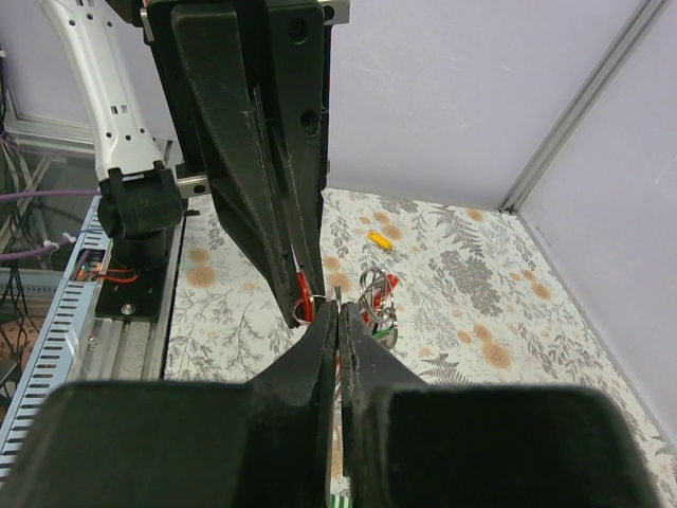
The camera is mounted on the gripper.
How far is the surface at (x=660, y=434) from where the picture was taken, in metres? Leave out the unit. 0.617
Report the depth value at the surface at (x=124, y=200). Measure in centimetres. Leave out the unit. 43.7
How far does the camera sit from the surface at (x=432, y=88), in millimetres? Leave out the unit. 770
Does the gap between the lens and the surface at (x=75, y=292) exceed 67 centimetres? nope
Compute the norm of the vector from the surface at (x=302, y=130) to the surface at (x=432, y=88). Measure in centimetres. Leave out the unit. 69.0
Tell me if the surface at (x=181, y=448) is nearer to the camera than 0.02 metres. nope
